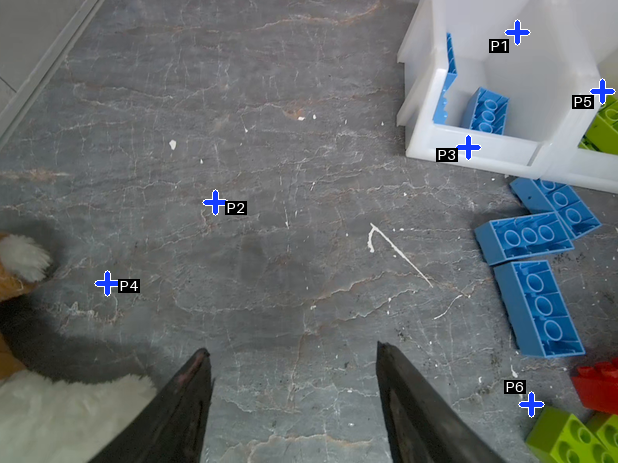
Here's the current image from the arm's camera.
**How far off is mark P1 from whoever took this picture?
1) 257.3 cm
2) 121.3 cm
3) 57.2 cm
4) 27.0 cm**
4

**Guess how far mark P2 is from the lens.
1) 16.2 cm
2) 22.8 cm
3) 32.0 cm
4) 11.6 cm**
2

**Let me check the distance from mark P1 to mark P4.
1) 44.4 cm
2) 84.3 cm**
1

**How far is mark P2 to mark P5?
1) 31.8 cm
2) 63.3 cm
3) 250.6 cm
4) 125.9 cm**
1

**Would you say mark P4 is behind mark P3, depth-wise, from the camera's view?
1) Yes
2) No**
2

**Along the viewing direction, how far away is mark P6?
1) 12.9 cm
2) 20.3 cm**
2

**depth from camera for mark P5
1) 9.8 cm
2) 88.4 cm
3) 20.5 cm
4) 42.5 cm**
3

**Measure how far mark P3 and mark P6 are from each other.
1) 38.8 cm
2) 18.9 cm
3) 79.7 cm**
2

